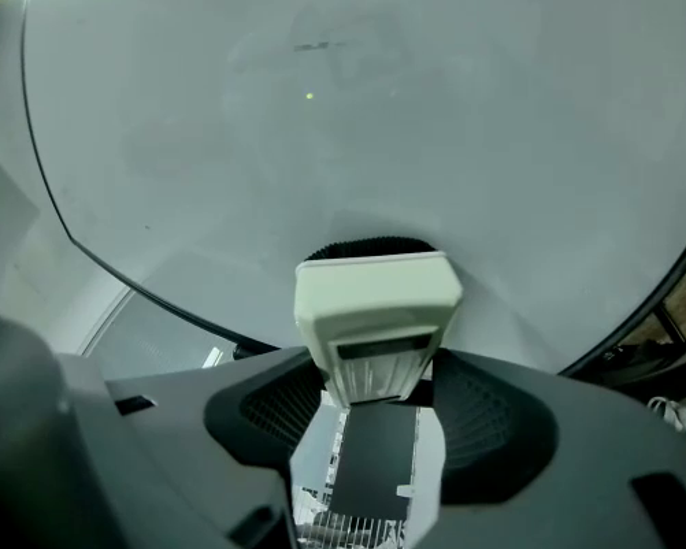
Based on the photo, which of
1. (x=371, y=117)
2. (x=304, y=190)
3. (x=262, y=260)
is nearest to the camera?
(x=371, y=117)

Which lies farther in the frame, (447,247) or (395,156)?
(447,247)

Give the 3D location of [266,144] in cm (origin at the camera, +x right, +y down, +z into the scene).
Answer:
(-3.0, -4.7, 6.7)

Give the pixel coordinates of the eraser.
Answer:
(379,300)

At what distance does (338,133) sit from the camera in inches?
2.32

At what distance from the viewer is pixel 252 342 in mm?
190

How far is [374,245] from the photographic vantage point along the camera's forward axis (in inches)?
3.76

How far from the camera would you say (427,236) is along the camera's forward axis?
0.090 meters

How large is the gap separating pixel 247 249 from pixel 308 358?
64 millimetres

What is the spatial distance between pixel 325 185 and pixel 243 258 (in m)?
0.068

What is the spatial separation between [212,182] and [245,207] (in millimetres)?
20

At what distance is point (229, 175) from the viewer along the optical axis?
8.0 centimetres

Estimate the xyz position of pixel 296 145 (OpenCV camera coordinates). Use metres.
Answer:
(-0.018, -0.045, 0.065)

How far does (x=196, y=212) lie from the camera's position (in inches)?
3.96

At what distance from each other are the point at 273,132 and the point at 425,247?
3.22 inches

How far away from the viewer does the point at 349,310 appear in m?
0.060

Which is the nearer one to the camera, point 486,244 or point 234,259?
point 486,244

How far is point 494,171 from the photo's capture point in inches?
2.09
